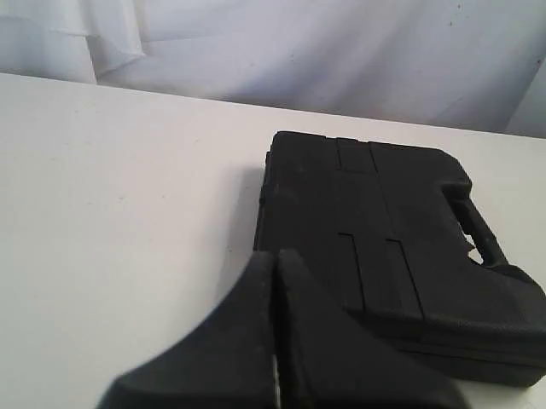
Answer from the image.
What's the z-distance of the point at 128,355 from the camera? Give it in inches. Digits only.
11.6
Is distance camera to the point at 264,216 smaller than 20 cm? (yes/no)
no
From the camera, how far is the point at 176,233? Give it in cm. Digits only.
40.3
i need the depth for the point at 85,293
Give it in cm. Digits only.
33.4
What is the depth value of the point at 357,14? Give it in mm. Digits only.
720
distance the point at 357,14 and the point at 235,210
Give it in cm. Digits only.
46.1
